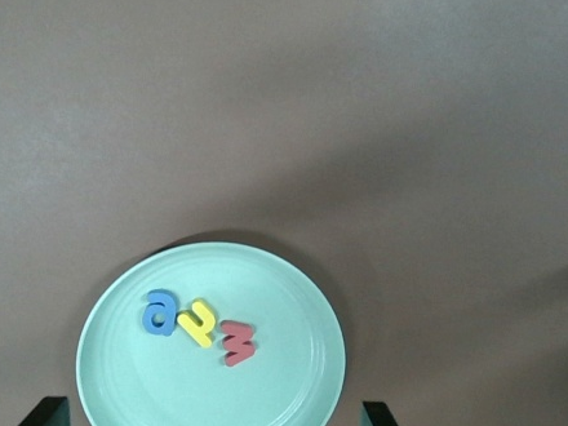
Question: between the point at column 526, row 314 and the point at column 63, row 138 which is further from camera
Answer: The point at column 526, row 314 lies farther out.

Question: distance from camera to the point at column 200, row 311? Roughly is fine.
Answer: 368 mm, roughly.

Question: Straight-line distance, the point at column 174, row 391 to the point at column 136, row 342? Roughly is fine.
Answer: That's roughly 51 mm.

